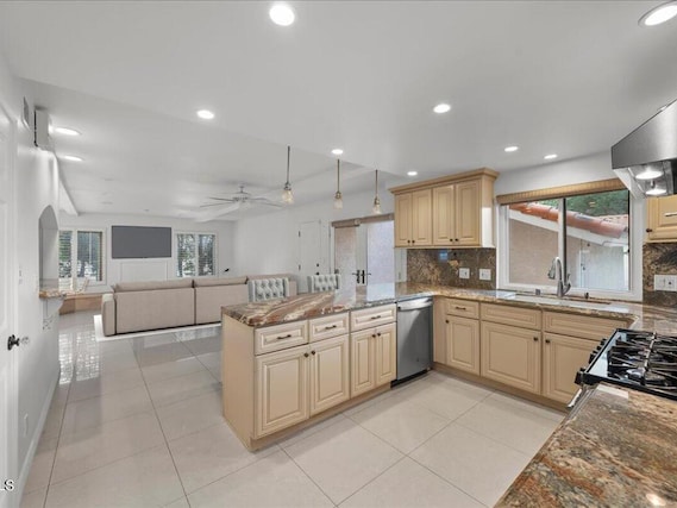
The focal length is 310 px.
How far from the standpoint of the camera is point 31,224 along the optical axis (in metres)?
2.10

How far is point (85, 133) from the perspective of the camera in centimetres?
296

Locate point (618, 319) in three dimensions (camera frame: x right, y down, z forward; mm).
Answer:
(2060, 481, 2252)

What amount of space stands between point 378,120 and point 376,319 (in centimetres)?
169

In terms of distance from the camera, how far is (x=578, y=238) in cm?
323

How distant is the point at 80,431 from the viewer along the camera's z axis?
7.70ft

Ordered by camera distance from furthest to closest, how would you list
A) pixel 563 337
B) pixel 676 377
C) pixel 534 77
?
pixel 563 337
pixel 534 77
pixel 676 377

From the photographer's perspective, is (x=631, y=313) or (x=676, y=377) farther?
(x=631, y=313)

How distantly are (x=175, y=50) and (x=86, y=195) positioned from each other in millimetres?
5996

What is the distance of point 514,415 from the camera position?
253 cm

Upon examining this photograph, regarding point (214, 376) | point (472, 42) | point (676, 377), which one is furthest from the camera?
point (214, 376)

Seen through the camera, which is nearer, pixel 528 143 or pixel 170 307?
pixel 528 143

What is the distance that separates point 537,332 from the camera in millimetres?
2690

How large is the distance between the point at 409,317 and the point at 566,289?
148cm

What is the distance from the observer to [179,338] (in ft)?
15.8

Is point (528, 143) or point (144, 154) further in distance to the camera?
point (144, 154)

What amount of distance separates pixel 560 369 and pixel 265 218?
739 cm

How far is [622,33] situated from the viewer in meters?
1.39

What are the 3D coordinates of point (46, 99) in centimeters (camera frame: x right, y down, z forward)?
(-212, -113, 228)

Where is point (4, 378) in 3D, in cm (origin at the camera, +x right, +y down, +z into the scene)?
(-154, 58, 145)

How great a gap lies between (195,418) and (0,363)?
1.45 m

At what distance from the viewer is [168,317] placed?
17.2 feet

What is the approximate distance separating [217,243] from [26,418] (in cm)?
889
